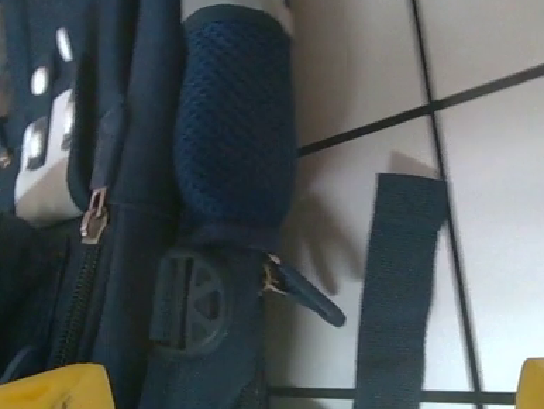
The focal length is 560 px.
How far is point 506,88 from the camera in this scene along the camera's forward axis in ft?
0.586

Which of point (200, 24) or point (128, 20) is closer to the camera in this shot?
point (200, 24)

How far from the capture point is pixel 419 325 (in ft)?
0.635

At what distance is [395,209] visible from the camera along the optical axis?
0.199 meters

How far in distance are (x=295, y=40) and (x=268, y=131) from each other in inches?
3.18

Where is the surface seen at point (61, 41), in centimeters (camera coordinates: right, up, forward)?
(-10.2, 7.9, 27.1)

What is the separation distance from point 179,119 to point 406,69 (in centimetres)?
8.7

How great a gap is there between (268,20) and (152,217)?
0.253 ft

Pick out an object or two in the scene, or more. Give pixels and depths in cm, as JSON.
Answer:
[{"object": "round buckle", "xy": [195, 299], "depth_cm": 18.1}, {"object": "black strap", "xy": [392, 308], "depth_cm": 19.6}]

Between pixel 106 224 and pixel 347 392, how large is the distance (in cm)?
11.1

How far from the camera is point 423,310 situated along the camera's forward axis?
0.193m

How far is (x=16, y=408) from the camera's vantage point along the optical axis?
0.253 feet

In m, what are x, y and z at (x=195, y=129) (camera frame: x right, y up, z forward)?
(-0.024, 0.024, 0.179)

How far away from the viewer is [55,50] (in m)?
0.276

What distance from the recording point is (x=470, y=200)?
186 millimetres

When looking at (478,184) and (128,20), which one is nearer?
(478,184)

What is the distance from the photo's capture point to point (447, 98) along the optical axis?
0.193 metres

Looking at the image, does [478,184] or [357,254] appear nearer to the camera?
[478,184]
